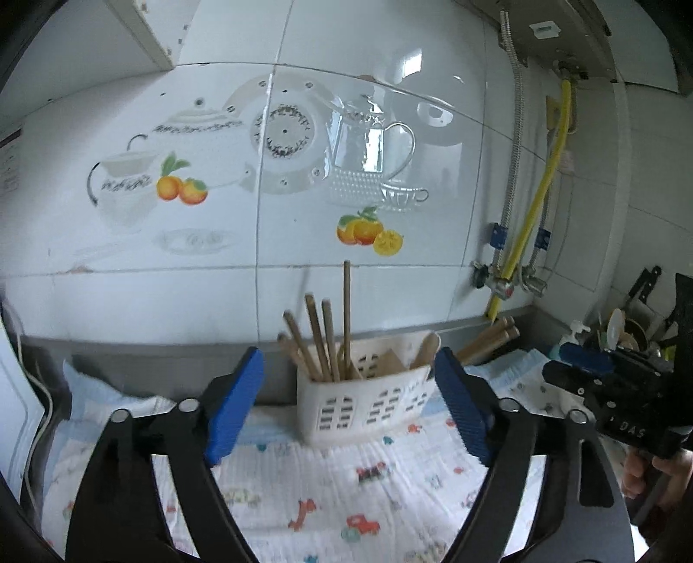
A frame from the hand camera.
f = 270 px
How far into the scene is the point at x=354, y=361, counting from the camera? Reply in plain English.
The camera's distance to the point at x=354, y=361 comes out to 0.336 m.

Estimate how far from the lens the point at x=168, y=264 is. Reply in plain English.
The point at x=168, y=264 sits 0.268 m from the camera.

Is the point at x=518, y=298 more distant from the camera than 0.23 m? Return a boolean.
True

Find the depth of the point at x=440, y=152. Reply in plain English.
The camera sees the point at x=440, y=152 at a depth of 0.341 m.

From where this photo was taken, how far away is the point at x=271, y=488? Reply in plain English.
In camera coordinates, the point at x=271, y=488 has a depth of 0.238 m.

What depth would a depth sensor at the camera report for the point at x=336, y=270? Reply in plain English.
Measured from the camera, the point at x=336, y=270 is 0.352 m away.

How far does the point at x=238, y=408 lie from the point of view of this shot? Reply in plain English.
The distance between the lens and the point at x=238, y=408 is 0.085 m.

